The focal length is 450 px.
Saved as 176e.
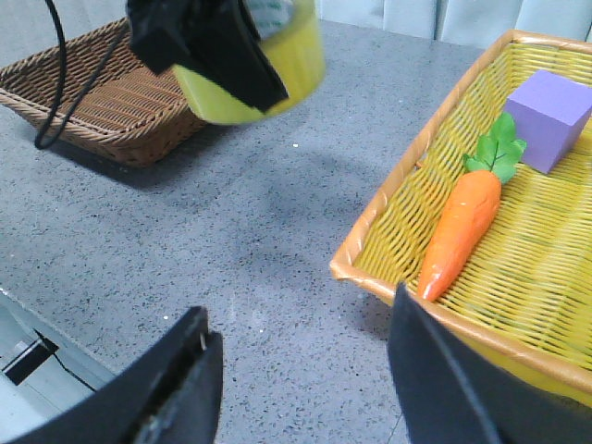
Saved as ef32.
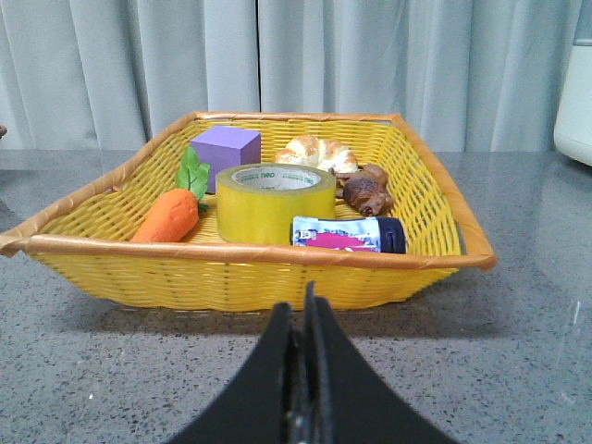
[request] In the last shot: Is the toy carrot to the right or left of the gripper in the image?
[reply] left
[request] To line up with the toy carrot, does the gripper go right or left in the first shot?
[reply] right
